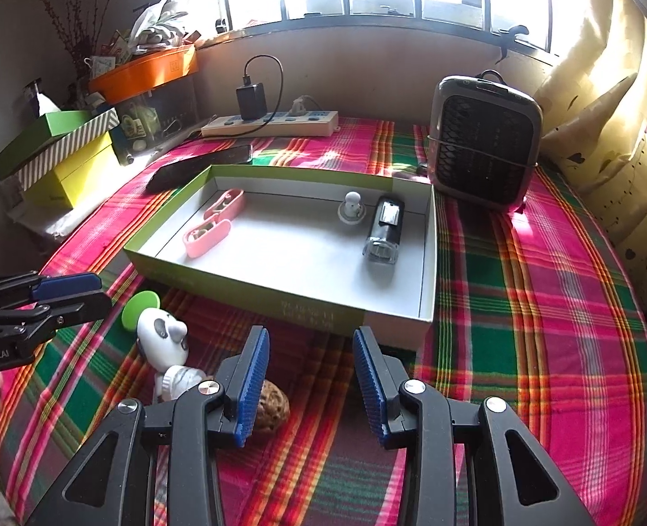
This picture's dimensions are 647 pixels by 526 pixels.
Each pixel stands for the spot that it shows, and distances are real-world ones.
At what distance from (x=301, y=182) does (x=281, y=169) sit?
0.93 inches

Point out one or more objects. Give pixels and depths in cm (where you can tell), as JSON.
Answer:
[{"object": "green-capped disc", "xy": [140, 304]}, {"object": "small grey heater", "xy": [485, 141], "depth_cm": 21.6}, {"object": "black phone", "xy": [201, 166]}, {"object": "small white knob", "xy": [351, 206], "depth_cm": 23.6}, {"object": "shallow green-sided box", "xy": [355, 313], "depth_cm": 15.0}, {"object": "black cylinder", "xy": [385, 231], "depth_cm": 20.9}]

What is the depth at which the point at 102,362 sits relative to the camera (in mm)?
158

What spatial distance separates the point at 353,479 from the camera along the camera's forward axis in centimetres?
11.3

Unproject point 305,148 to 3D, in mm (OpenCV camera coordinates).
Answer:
(-25, -168, 388)

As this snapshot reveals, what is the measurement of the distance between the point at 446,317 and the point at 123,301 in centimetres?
26.6

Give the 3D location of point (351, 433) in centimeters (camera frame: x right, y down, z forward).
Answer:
(1.7, 9.3, 13.2)

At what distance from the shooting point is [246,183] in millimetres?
292

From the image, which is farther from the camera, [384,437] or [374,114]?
[374,114]

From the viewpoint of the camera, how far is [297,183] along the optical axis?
0.27 m

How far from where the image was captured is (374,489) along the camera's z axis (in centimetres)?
10.7

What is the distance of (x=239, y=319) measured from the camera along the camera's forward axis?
188mm

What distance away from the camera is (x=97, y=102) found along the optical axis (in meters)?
0.40

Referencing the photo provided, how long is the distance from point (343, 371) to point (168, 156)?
0.49m

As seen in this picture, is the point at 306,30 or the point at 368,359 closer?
the point at 368,359

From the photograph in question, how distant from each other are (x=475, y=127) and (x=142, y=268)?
1.083ft

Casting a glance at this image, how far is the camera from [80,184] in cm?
35.5

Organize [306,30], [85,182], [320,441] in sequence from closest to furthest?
1. [320,441]
2. [85,182]
3. [306,30]
